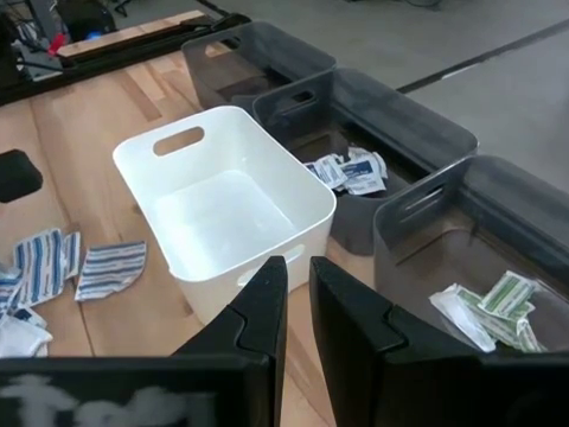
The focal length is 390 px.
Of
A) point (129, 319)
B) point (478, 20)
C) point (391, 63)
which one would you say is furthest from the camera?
point (478, 20)

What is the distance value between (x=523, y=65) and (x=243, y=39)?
2514 millimetres

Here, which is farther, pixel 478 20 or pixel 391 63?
pixel 478 20

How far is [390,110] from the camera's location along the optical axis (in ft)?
1.39

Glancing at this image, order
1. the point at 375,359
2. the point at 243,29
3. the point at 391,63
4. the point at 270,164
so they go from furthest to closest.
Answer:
1. the point at 391,63
2. the point at 243,29
3. the point at 270,164
4. the point at 375,359

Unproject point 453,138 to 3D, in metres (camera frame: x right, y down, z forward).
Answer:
(0.158, -0.071, 0.365)

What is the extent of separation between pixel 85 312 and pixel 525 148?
2.10 metres

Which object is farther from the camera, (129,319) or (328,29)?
(328,29)

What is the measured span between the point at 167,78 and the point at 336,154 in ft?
1.16

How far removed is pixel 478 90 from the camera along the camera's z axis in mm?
2266

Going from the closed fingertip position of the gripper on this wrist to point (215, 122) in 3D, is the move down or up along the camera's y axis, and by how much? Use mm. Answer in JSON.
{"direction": "up", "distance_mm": 114}

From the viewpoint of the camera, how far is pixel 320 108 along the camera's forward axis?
0.47 metres

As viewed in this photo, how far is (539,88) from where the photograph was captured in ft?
7.39

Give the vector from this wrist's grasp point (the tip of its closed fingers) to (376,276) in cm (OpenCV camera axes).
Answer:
(6.9, 3.4, 20.9)

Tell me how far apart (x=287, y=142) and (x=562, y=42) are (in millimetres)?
3050

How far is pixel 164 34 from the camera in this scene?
73.9 centimetres

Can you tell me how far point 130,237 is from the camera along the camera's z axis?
15.28 inches

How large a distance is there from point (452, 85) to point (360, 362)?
2573 millimetres

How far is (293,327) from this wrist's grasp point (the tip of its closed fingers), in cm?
21.3

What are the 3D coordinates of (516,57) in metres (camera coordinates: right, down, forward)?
(1.501, -1.012, 2.526)

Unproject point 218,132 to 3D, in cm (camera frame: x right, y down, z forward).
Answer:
(-7.2, -8.8, 41.4)

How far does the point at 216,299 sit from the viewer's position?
27.4 centimetres

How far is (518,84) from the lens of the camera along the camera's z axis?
2295mm

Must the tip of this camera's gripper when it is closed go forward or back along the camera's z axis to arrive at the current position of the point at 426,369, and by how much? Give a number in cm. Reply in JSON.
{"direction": "back", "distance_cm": 6.2}

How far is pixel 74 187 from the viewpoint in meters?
0.45

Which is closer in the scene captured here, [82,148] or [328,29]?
[82,148]

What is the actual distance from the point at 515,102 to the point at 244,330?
8.333 ft
